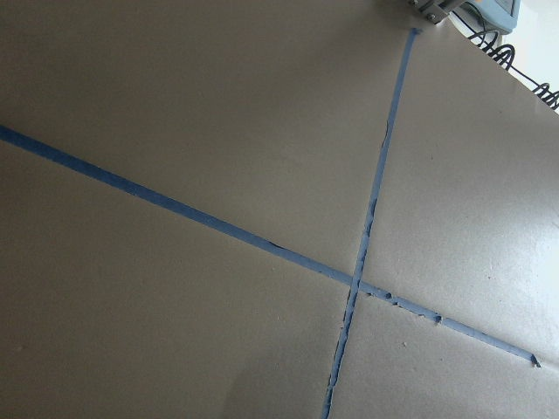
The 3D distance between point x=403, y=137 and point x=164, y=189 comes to 294 mm.
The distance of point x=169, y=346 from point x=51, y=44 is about 259 mm.
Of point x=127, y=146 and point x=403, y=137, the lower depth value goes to point x=127, y=146.
